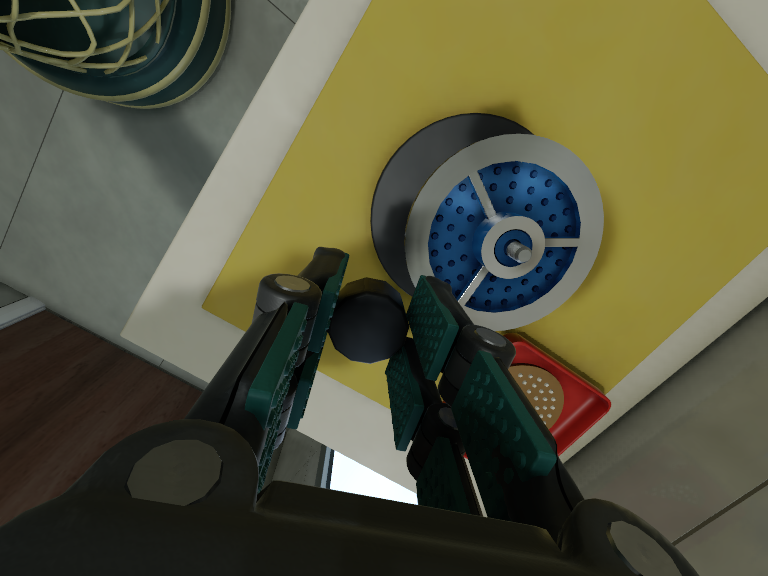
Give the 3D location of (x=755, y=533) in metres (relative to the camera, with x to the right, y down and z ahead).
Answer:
(0.259, 0.171, 0.231)

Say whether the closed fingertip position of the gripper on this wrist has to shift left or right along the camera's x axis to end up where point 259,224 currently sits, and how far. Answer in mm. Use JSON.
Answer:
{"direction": "left", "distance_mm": 89}

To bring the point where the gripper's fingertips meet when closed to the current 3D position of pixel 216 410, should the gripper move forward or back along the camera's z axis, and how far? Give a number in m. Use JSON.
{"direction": "back", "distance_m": 0.079}

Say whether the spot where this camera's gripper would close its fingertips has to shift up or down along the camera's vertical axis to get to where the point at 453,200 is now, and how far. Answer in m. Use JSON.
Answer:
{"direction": "up", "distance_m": 0.065}

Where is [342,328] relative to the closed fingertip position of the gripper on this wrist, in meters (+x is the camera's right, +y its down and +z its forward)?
(-0.010, -0.003, 0.003)

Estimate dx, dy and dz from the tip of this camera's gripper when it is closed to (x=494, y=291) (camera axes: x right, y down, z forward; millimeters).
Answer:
(70, -17, 65)

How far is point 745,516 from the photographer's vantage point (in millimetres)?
239

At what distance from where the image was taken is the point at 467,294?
0.186 m

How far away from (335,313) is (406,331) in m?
0.029

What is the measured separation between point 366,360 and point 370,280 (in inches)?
1.31

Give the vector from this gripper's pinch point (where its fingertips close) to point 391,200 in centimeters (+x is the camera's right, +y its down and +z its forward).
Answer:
(1.1, -8.2, 11.0)

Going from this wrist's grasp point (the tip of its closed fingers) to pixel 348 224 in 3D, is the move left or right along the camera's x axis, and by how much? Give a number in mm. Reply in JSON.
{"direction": "left", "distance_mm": 21}

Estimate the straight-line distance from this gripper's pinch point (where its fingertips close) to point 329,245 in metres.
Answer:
0.146

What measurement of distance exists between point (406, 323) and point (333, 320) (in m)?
0.029

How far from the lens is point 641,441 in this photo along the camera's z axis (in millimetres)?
319

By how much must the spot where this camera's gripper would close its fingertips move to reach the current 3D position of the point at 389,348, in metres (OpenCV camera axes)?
(0.008, 0.006, 0.008)

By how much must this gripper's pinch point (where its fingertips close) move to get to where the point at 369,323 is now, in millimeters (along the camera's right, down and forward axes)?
(0, -5, 3)

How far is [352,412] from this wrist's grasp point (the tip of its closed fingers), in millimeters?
227

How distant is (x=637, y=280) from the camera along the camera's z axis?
280 mm

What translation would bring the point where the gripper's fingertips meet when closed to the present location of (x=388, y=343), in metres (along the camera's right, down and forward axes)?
(0.008, 0.004, 0.007)
